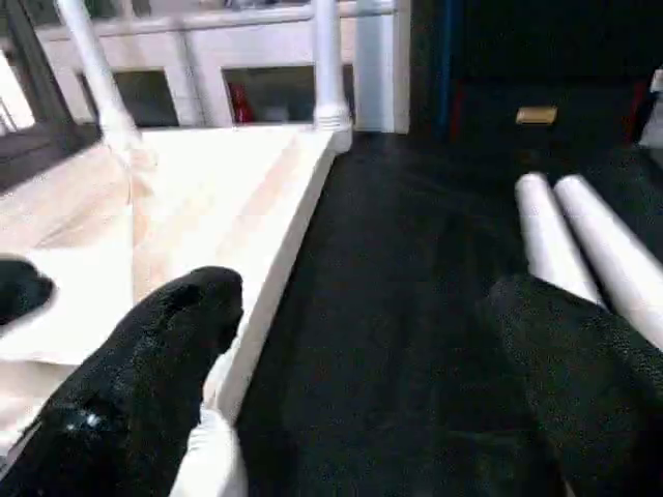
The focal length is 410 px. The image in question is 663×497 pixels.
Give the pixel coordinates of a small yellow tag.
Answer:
[537,115]

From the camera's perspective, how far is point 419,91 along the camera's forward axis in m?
0.675

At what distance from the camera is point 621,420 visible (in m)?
0.062

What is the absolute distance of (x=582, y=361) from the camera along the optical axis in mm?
69

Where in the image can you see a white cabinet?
(250,83)

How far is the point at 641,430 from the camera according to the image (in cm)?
5.9

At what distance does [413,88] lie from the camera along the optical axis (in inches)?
26.47

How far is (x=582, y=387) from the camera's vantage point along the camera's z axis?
0.068m

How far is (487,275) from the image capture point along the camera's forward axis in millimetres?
350

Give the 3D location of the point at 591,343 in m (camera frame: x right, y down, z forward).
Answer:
(0.044, 0.016, 0.069)

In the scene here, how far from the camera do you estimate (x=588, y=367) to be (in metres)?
0.068

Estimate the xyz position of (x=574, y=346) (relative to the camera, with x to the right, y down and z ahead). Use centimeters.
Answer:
(4.3, 1.7, 7.2)
